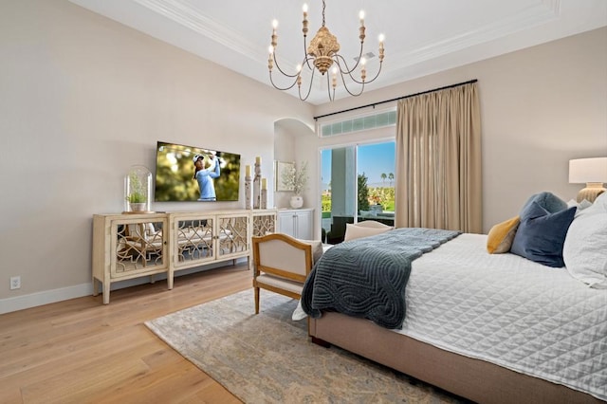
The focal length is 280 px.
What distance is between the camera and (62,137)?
2777mm

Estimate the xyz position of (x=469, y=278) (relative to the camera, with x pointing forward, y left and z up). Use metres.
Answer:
(1.47, -0.88, -0.41)

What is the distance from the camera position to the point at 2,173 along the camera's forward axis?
2.47 metres

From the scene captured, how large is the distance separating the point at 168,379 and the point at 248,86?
13.7 ft

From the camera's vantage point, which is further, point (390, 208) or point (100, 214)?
point (390, 208)

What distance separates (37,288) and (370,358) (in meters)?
3.14

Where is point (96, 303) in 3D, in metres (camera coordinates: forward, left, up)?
(2.75, 2.07, -1.01)

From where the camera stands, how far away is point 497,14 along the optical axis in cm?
312

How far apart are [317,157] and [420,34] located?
283 cm

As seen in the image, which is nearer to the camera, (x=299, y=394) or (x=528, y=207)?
(x=299, y=394)

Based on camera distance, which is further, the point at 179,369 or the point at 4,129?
the point at 4,129

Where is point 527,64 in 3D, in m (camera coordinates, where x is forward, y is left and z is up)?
(3.51, -2.85, 1.74)

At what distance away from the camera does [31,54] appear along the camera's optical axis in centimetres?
261

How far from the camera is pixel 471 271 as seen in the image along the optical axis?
1.50 meters

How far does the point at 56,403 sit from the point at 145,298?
154 centimetres

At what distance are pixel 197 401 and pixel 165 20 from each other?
358 centimetres

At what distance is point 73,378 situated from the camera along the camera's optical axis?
63.9 inches

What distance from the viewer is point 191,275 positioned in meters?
3.76

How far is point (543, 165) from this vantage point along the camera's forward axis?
3.42 metres

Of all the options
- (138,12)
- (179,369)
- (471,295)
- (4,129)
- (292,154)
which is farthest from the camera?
(292,154)

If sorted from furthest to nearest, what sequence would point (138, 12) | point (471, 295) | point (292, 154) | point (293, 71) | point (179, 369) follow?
point (292, 154), point (293, 71), point (138, 12), point (179, 369), point (471, 295)

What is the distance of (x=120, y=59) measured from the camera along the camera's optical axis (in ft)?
10.4

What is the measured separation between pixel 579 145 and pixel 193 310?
4.61 meters
